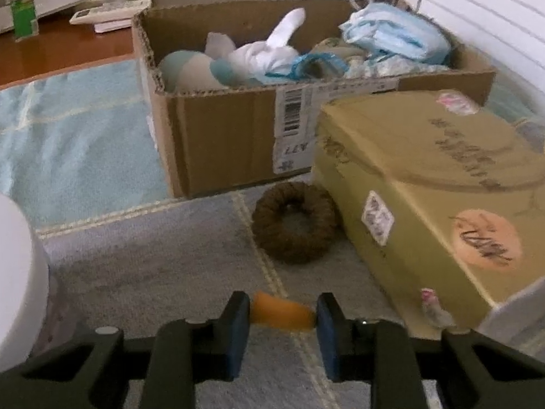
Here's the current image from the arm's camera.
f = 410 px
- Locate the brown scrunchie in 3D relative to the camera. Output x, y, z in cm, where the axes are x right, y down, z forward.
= -0.2, 1.9, 19.8
